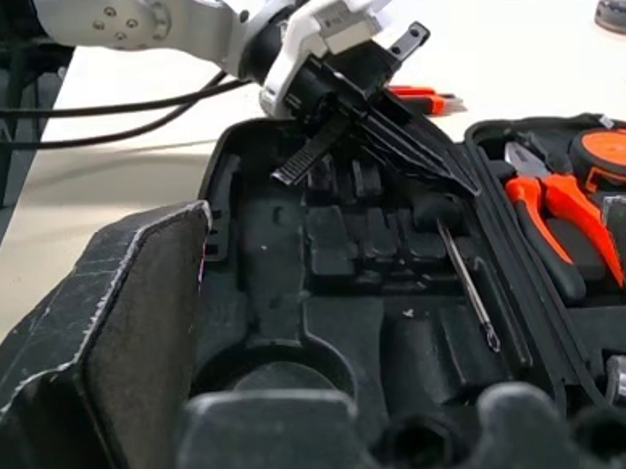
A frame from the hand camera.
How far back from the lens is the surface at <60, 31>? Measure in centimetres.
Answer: 32.7 cm.
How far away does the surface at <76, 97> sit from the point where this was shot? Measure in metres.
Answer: 0.465 m.
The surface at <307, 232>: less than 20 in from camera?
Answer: Yes.
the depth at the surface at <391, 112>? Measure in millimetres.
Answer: 334 mm.
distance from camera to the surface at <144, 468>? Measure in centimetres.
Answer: 7.0 cm.
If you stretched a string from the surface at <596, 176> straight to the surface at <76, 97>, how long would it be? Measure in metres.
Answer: 0.356 m.
